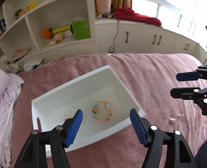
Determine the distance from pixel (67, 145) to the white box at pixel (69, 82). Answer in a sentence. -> Pixel (67, 145) and the white box at pixel (69, 82) sit about 8.3 in from each other.
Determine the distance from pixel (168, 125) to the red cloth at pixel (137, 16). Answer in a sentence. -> Pixel (168, 125) and the red cloth at pixel (137, 16) sit about 38.7 in from each other.
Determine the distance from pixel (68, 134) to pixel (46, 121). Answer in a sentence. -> Pixel (68, 134) and pixel (46, 121) sit about 11.0 in from each other.
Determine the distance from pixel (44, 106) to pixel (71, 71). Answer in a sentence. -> Pixel (44, 106) and pixel (71, 71) sit about 7.9 in from each other.
